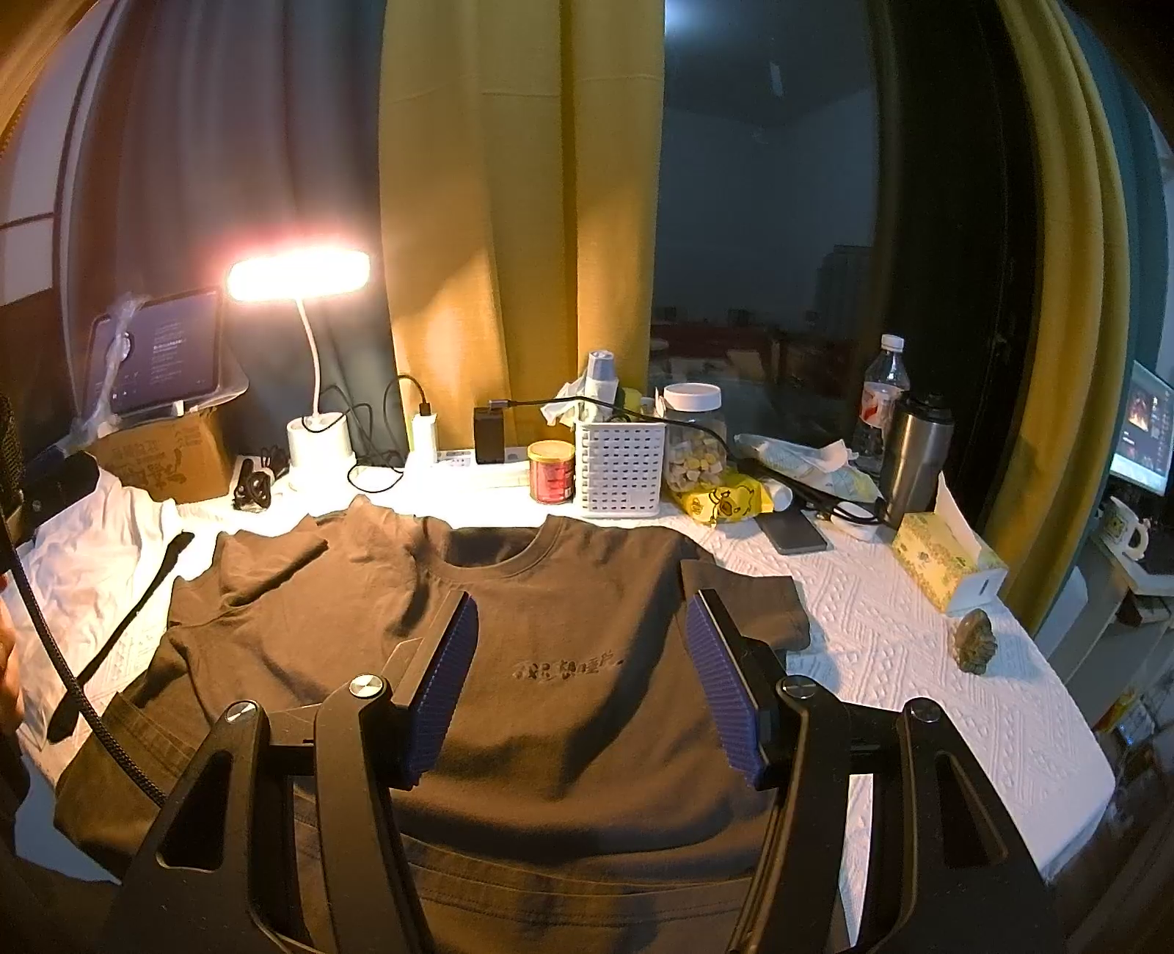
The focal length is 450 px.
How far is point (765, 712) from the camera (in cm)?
6.8
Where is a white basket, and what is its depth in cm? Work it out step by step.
Position in the image: (617, 459)
Edge pixels: (576, 470), (661, 470)
Span in pixels = 661 - 576 = 85 px
Actual span ≈ 9.2 cm
Distance from the camera = focal length × actual span / span in pixels = 450 × 9.2 / 85 = 48.7 cm
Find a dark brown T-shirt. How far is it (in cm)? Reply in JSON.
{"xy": [580, 813], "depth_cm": 20.4}
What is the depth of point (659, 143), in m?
0.363
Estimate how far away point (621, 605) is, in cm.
36.7
